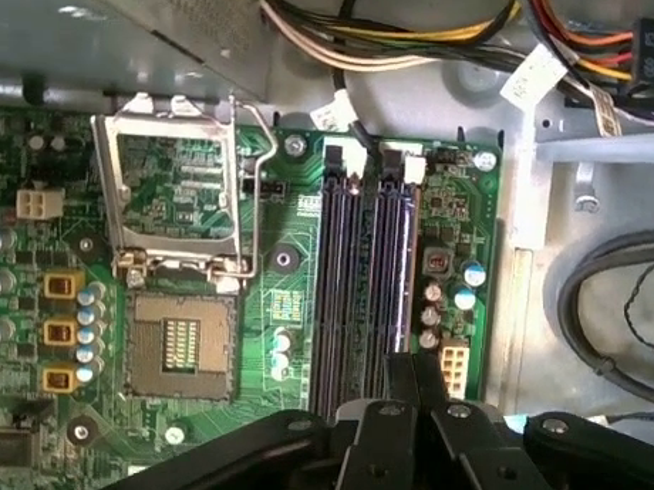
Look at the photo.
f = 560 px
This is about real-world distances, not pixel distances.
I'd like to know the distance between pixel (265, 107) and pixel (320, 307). 0.080 m
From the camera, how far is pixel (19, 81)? 0.203 m
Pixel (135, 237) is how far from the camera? 0.211 m
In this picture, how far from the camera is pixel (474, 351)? 0.220 m
